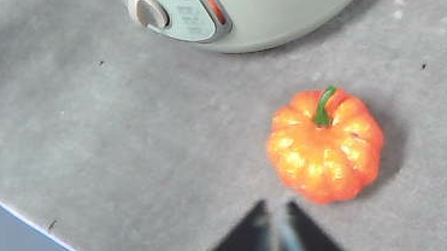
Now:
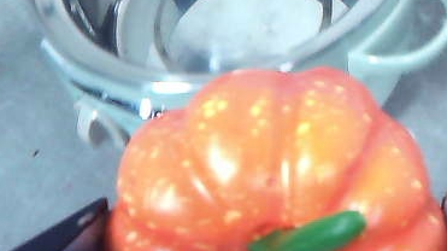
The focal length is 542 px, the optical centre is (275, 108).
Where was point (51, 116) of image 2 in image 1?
[109, 35]
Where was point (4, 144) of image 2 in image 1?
[75, 60]
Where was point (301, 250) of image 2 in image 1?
moved
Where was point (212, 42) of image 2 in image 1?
out of view
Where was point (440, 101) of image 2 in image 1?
out of view
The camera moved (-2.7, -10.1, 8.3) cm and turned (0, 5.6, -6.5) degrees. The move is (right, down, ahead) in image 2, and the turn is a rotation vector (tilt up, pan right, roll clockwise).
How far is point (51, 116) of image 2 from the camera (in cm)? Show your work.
Match in image 1: (109, 35)
Lens distortion: small
With the camera's turn undone = (109, 35) rotated by (0, -5.6, 6.5) degrees = (59, 10)
Parallax in y = 10 − 116 = -106 px
Pixels from centre = 10 − 108 = -98 px
Depth = (focal length × move down − pixels from centre × move ahead) / parallax = (542 × (-10.1) − (-98) × 8.3) / (-106) = (-5474.2 − (-813.4)) / (-106) = -4660.8 / (-106) = 44.0 cm
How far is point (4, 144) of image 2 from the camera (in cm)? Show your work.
Match in image 1: (75, 60)
Lens distortion: small
With the camera's turn undone = (75, 60) rotated by (0, -5.6, 6.5) degrees = (20, 32)
Parallax in y = 32 − 144 = -112 px
Pixels from centre = 32 − 108 = -76 px
Depth = (focal length × move down − pixels from centre × move ahead) / parallax = (542 × (-10.1) − (-76) × 8.3) / (-112) = (-5474.2 − (-630.8)) / (-112) = -4843.4 / (-112) = 43.2 cm
